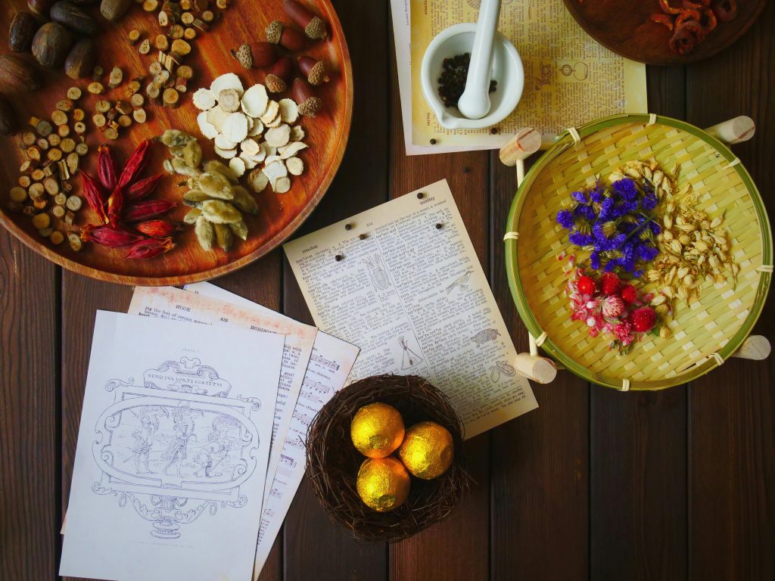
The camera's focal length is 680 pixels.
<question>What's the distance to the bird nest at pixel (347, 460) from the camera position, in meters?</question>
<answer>0.472</answer>
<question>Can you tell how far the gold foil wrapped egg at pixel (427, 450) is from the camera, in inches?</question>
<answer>17.3</answer>
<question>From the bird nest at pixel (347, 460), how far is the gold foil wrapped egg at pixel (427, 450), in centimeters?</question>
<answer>6.4</answer>
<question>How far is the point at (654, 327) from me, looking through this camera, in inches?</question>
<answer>19.2</answer>
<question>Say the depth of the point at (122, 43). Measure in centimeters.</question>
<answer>47.9</answer>
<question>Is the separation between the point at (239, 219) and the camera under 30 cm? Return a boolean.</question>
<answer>false</answer>
